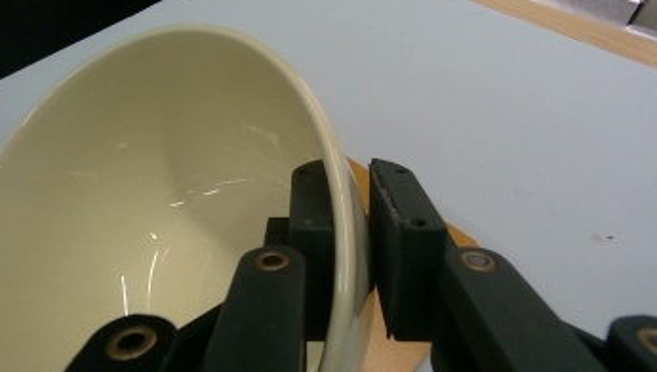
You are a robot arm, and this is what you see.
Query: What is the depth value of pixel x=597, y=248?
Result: 7.7 inches
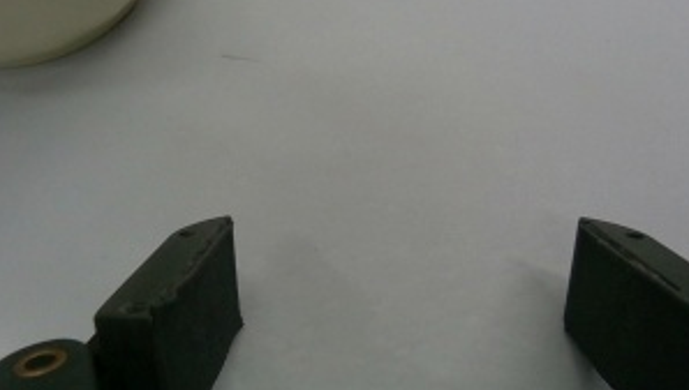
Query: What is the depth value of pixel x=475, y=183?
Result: 5.2 inches
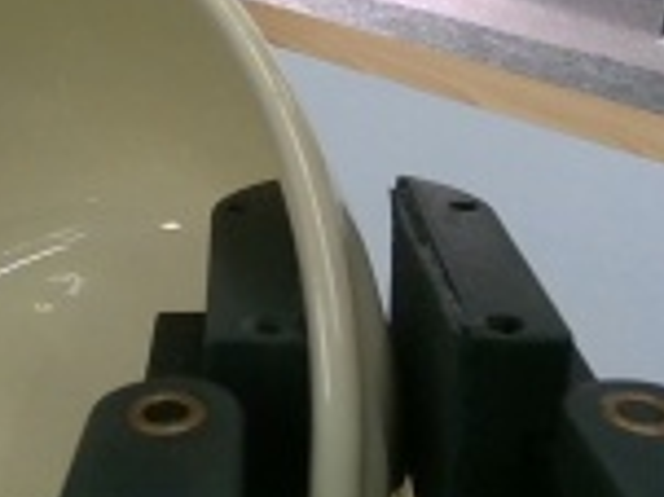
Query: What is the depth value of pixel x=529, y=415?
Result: 2.8 inches
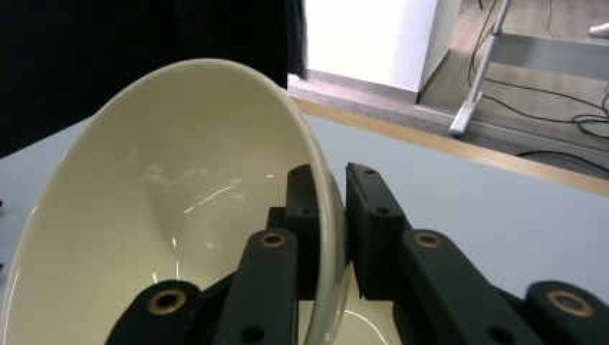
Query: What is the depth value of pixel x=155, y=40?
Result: 51.9 inches
